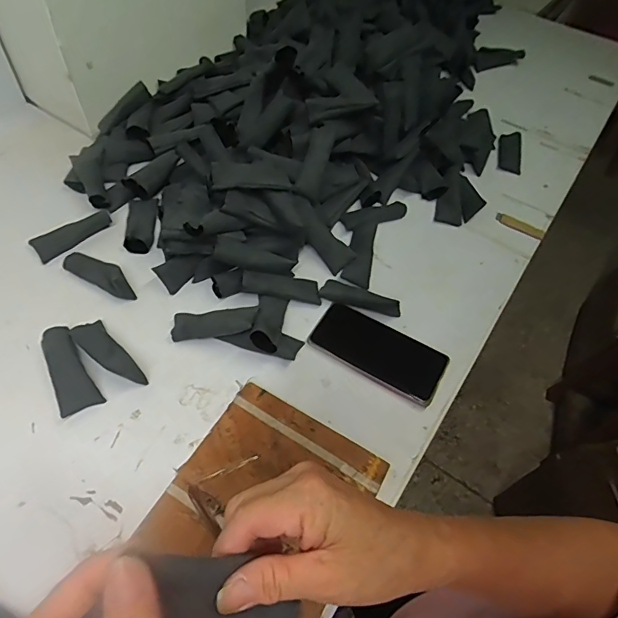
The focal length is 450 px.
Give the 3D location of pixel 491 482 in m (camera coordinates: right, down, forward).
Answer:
(0.495, 0.471, 1.225)

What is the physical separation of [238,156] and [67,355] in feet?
1.190

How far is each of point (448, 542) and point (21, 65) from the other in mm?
926

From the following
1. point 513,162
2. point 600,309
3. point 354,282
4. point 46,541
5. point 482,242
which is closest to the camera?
point 46,541

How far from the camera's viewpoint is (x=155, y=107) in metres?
0.780

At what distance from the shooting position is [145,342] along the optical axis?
0.538m

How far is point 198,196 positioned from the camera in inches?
25.30

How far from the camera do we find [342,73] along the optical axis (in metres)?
0.729

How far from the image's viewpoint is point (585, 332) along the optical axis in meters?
1.296

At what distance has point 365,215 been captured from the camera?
2.284 ft

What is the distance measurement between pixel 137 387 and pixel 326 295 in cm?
25.5

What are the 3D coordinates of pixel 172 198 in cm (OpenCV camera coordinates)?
(-20.0, -16.2, 66.2)

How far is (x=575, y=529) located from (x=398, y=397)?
0.750ft

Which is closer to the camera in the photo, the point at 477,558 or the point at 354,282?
the point at 477,558

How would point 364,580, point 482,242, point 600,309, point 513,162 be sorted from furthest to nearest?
point 600,309 > point 513,162 > point 482,242 > point 364,580

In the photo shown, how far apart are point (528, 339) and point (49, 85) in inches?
55.65

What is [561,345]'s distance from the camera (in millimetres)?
1434

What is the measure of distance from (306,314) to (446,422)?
88.8 centimetres

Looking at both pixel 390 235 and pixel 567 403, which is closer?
pixel 390 235

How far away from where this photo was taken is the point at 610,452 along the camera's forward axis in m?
0.807

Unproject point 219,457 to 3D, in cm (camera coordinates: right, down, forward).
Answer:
(-9.1, 15.0, 45.6)

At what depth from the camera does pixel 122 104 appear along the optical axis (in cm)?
74.6

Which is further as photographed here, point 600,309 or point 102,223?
point 600,309
